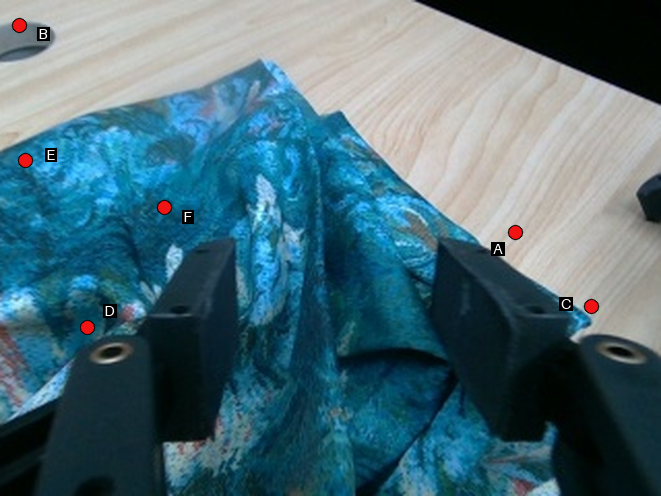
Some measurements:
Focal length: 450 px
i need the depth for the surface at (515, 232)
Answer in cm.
22.3 cm
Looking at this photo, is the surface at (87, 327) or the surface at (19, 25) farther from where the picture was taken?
the surface at (19, 25)
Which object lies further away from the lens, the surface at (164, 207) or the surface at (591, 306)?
the surface at (591, 306)
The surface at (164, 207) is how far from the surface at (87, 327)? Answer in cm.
5.4 cm
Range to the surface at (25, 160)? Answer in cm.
14.5 cm
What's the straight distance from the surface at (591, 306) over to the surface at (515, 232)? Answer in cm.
4.5 cm
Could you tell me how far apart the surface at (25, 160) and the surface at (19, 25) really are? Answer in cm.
21.6 cm
